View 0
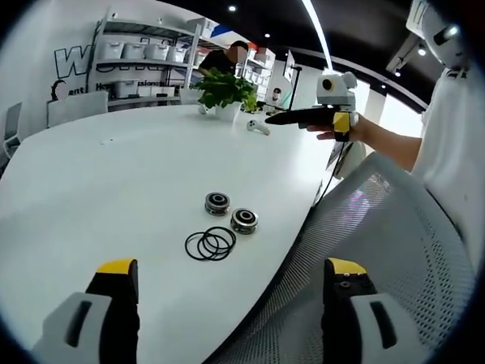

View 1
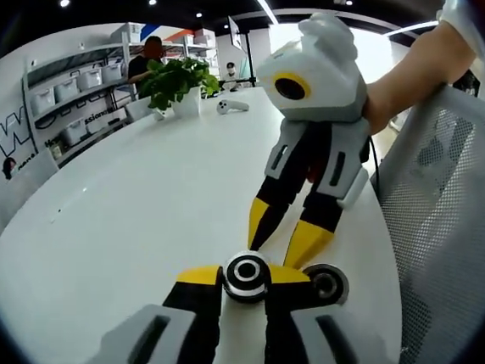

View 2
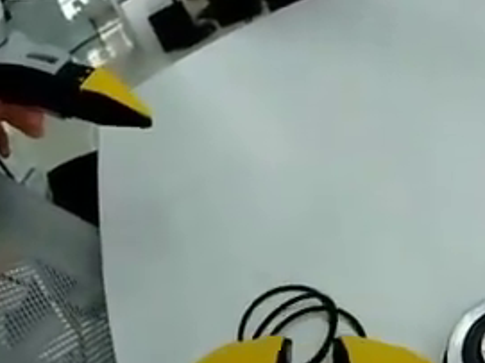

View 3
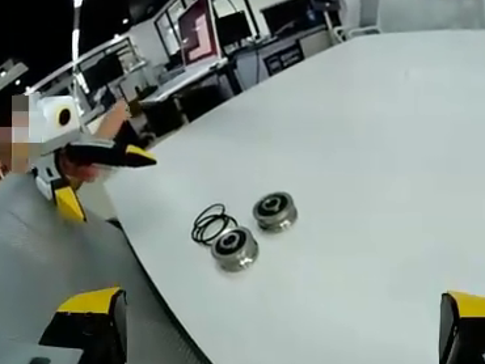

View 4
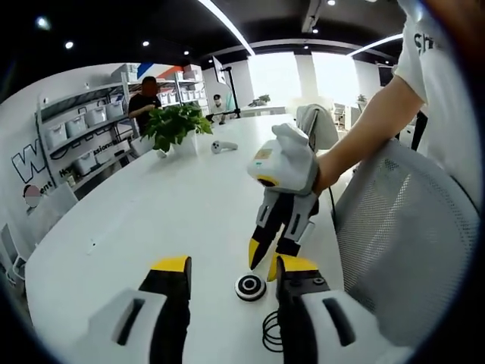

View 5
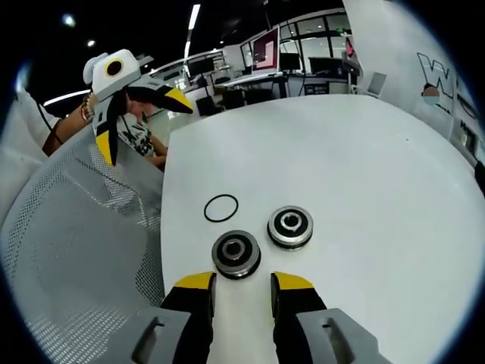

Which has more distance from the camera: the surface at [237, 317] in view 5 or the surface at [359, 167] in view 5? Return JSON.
{"answer": "surface at [359, 167] in view 5"}
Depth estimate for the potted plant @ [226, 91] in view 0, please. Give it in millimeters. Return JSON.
{"answer_mm": 810}
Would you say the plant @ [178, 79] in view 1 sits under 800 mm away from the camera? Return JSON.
{"answer": true}
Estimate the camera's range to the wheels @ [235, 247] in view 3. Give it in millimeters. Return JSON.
{"answer_mm": 239}
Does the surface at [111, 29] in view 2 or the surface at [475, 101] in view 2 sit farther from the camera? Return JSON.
{"answer": "surface at [111, 29] in view 2"}
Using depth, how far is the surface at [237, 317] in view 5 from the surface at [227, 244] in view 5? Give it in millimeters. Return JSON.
{"answer_mm": 65}
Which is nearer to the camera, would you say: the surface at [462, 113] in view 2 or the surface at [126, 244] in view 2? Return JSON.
{"answer": "surface at [462, 113] in view 2"}
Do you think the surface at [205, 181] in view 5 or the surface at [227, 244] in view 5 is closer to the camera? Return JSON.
{"answer": "surface at [227, 244] in view 5"}
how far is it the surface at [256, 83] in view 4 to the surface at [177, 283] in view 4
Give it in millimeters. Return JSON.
{"answer_mm": 5912}
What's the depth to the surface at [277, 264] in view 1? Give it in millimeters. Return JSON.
{"answer_mm": 145}
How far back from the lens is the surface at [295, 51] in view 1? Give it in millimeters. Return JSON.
{"answer_mm": 87}
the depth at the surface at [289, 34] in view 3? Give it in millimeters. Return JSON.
{"answer_mm": 2172}
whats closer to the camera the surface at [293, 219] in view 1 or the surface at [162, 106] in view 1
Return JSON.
{"answer": "surface at [293, 219] in view 1"}
